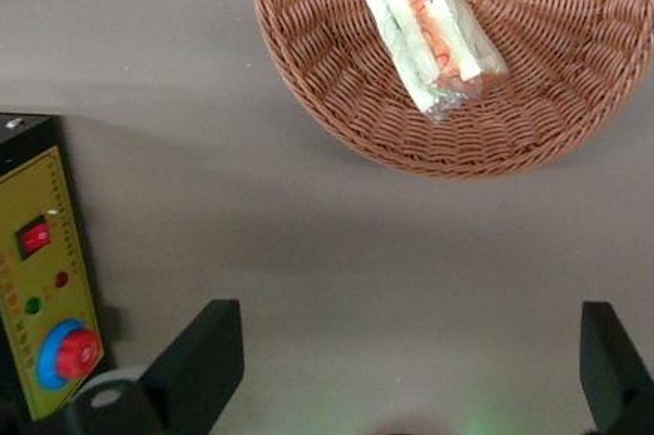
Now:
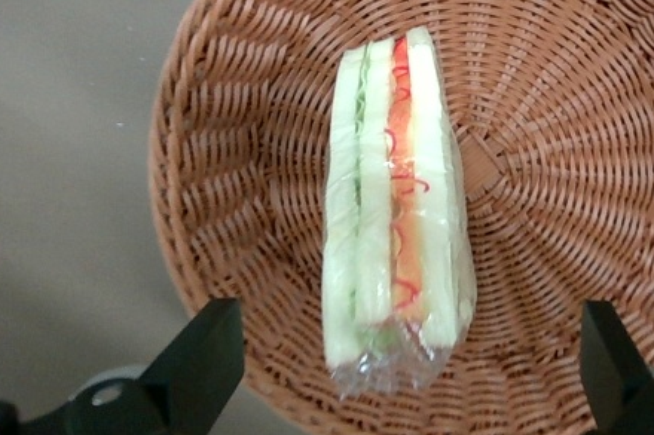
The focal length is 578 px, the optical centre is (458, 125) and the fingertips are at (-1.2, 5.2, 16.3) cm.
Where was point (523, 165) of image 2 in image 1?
out of view
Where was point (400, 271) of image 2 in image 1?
[437, 50]
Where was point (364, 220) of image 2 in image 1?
[405, 34]
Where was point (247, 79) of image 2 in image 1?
out of view
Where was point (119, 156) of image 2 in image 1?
[258, 83]
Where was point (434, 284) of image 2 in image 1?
[455, 46]
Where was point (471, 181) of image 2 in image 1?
out of view
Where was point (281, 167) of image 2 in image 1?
[352, 40]
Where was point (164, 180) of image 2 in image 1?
[292, 76]
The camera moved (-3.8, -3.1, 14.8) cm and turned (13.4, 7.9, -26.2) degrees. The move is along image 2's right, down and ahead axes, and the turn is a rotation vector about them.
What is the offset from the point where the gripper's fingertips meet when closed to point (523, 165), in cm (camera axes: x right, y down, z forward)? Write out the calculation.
Match in image 1: out of view, so can't triangulate
Depth by eye: about 30.3 cm
Right of the camera = (x - centre x) * depth / focal length = (523 - 458) * 30.3 / 578 = 3.4 cm
Down from the camera = (y - centre y) * depth / focal length = (165 - 125) * 30.3 / 578 = 2.1 cm
From the fingertips = (right, down, depth) - fingertips = (3.4, 2.1, 30.3) - (-1.2, 5.2, 16.3) = (4.6, -3.1, 14.0) cm
Is that point where the fingertips would close? no
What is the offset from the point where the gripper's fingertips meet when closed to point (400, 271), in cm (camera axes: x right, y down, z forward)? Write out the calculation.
Match in image 1: (437, 50)
Lens distortion: small
With the camera's turn undone = (437, 50) rotated by (-13.4, -7.9, 26.2) degrees = (364, 161)
Disparity in y = 161 - 271 = -110 px
Pixels from centre = 161 - 125 = 36 px
Depth = (focal length * move down - pixels from centre * move ahead) / disparity = (578 * (-3.1) - 36 * 14.8) / (-110) = (-1791.8 - 532.8) / (-110) = -2324.6 / (-110) = 21.1 cm
Right of the camera = (x - centre x) * depth / focal length = (400 - 458) * 21.1 / 578 = -2.1 cm
Down from the camera = (y - centre y) * depth / focal length = (271 - 125) * 21.1 / 578 = 5.3 cm
From the fingertips = (right, down, depth) - fingertips = (-2.1, 5.3, 21.1) - (-1.2, 5.2, 16.3) = (-0.9, 0.1, 4.8) cm
Is that point where the fingertips would close? no
